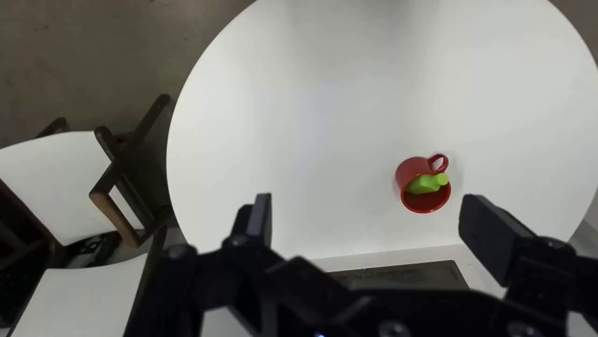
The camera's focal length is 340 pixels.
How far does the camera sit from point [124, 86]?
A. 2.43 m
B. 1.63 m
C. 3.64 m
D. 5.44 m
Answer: B
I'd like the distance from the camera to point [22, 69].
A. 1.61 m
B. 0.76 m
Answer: A
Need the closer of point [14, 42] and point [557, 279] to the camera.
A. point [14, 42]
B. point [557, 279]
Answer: B
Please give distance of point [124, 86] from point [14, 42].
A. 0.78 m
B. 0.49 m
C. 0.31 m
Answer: B
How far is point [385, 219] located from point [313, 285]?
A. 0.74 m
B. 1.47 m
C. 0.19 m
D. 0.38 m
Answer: A
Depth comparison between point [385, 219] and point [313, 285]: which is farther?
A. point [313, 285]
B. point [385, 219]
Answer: B
